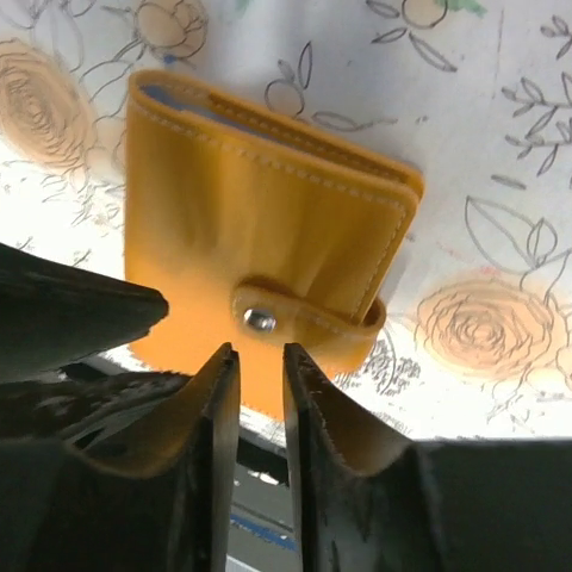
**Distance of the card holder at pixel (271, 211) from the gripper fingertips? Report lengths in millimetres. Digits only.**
45

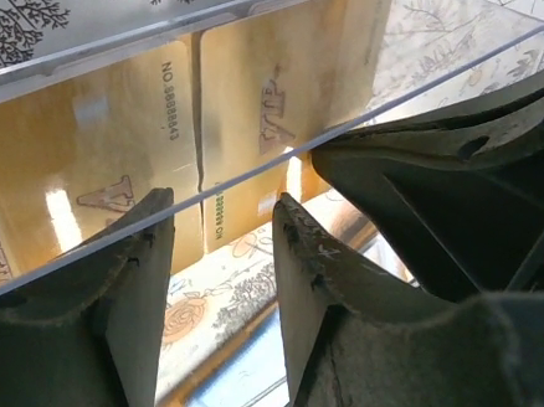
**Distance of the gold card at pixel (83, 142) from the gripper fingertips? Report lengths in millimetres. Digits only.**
41

